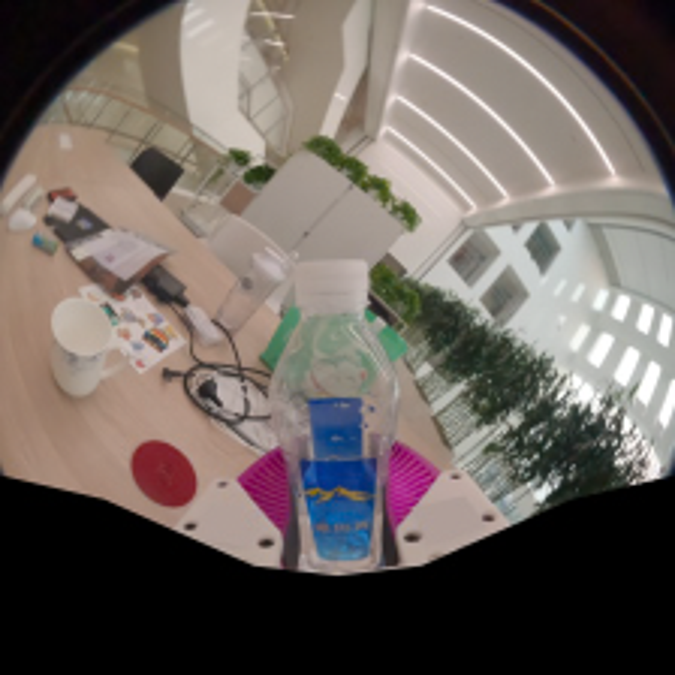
The red round coaster at pixel (167, 468): less than 0.1 meters from camera? -> no
What's the distance from my viewpoint to the spot at pixel (224, 342)? Answer in a sentence. -> Relative to the camera, the spot at pixel (224, 342) sits at a depth of 0.54 meters.
At what distance from the camera does the spot at pixel (429, 140) appear? Answer in a sentence. -> In camera coordinates, the spot at pixel (429, 140) has a depth of 5.49 meters.
Is the spot at pixel (432, 311) nearer the camera than the spot at pixel (378, 257) is? -> no
Out of the spot at pixel (459, 311) and the spot at pixel (387, 182), which is closer in? Answer in a sentence. -> Looking at the spot at pixel (459, 311) and the spot at pixel (387, 182), what sits nearer the lens is the spot at pixel (387, 182).
How much distance separates the camera from the spot at pixel (468, 339)? Answer in a sentence. -> The camera depth at the spot at pixel (468, 339) is 3.51 meters.
how far apart the red round coaster at pixel (167, 468) and the spot at pixel (468, 339)
Answer in a sentence. -> The estimated distance from the spot at pixel (468, 339) to the red round coaster at pixel (167, 468) is 3.89 meters.
Checking: how far is the spot at pixel (459, 311) from the spot at pixel (432, 311)? Answer in a sentence. -> The spot at pixel (459, 311) and the spot at pixel (432, 311) are 0.73 meters apart.
